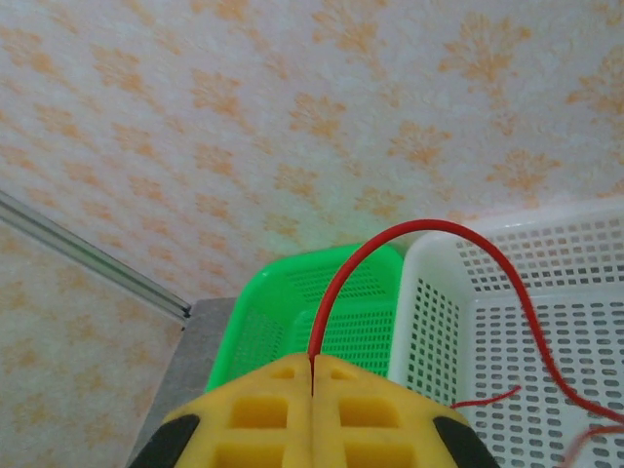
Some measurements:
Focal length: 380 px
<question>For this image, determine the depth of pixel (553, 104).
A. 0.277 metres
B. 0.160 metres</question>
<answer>A</answer>
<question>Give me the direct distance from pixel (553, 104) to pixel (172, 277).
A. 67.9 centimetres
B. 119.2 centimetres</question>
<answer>A</answer>
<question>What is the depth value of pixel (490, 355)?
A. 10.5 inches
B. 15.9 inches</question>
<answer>B</answer>
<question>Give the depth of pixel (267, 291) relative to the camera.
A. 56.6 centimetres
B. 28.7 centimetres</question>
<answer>A</answer>
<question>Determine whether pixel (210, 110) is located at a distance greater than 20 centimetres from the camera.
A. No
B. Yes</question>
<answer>B</answer>
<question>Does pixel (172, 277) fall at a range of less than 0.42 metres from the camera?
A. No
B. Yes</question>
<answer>A</answer>
